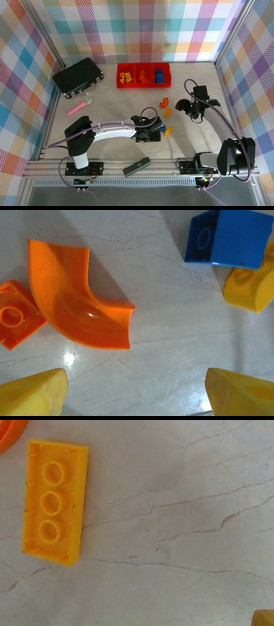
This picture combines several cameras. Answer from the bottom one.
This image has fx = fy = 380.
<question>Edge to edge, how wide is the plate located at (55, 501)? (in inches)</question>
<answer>About 1.3 inches</answer>
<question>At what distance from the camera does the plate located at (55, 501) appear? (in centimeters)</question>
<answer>About 20.5 centimeters</answer>
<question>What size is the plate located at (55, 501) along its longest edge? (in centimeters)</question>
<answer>About 6.4 centimeters</answer>
